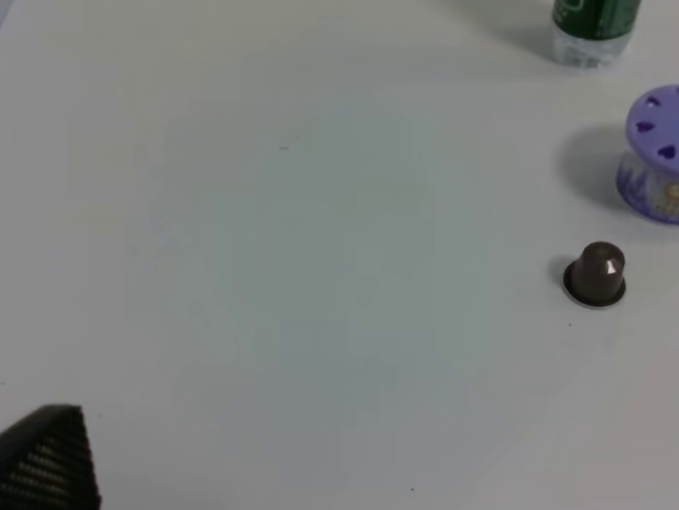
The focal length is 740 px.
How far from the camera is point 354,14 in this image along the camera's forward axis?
61.3cm

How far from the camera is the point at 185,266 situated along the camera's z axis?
1.510ft

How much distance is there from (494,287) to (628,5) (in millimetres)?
229

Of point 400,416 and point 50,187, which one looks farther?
point 50,187

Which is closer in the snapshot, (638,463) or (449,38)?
(638,463)

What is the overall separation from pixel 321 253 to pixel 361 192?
0.06m

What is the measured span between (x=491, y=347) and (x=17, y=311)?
0.908 feet

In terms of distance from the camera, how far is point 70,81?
579 millimetres

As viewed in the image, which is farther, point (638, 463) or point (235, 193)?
point (235, 193)

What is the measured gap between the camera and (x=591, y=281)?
16.41 inches

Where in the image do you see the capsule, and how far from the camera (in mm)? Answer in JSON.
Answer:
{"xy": [595, 276], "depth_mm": 415}

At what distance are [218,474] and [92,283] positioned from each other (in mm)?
152

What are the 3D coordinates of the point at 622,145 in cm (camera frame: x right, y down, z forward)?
(19.2, -7.4, 50.2)

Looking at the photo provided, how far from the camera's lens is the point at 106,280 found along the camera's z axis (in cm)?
45.7

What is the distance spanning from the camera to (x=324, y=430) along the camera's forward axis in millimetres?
387

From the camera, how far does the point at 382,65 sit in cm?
57.1

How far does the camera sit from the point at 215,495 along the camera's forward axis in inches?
14.51

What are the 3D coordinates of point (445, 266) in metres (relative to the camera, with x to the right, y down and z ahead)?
(0.064, 0.007, 0.449)
